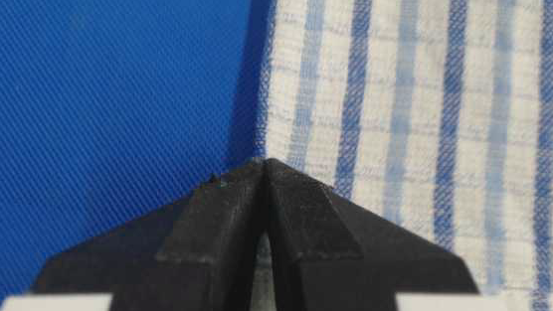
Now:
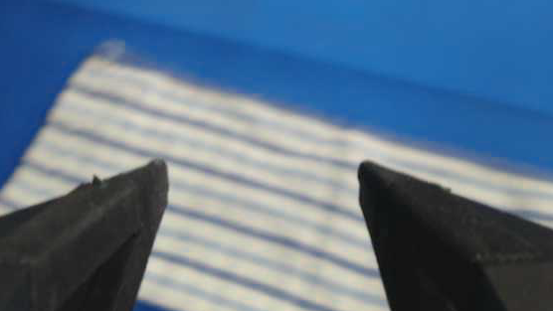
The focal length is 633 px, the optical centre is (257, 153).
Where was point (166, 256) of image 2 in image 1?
out of view
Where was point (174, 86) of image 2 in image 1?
out of view
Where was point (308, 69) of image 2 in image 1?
out of view
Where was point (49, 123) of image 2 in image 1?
out of view
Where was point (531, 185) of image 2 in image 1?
out of view
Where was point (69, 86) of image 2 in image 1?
out of view
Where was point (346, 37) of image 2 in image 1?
out of view
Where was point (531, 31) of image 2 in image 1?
out of view
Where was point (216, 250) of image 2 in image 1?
out of view
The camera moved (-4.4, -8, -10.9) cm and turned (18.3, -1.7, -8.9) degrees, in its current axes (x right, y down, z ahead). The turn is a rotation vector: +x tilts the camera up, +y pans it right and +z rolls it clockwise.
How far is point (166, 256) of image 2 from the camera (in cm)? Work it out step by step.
Match in image 1: out of view, so can't triangulate
Depth by eye ≈ 30.4 cm
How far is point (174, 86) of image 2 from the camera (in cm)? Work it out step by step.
Match in image 1: out of view, so can't triangulate
Depth by eye ≈ 34.6 cm
